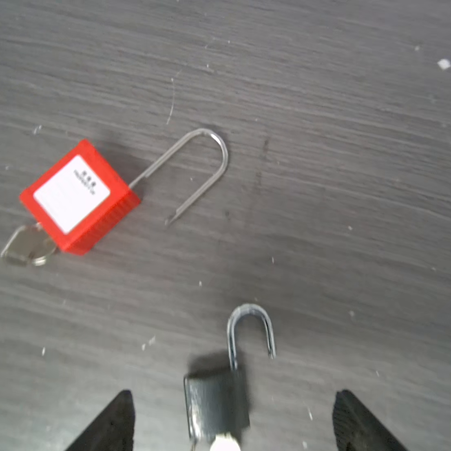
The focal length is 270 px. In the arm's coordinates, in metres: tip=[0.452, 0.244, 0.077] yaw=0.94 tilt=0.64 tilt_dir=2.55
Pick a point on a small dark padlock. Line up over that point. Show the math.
Small dark padlock: pixel (215, 391)
Where the gripper would land: (236, 366)
Error right in the picture ≈ -0.011 m
Error up in the picture ≈ -0.010 m
Picture right, in the arm's axes = (cos(yaw), sin(yaw)) = (cos(0.94), sin(0.94)) = (0.590, 0.808)
Picture up, in the arm's axes = (-sin(yaw), cos(yaw)) = (-0.808, 0.590)
Move = error right * picture right + error up * picture up = -0.011 * (0.590, 0.808) + (-0.010) * (-0.808, 0.590) = (0.002, -0.015) m
New position = tip + move = (0.452, 0.244) + (0.002, -0.015) = (0.454, 0.229) m
Length of the move = sqrt(0.002^2 + (-0.015)^2) = 0.015 m
Already lined up (within 0.02 m)? 0.015 < 0.02, so yes
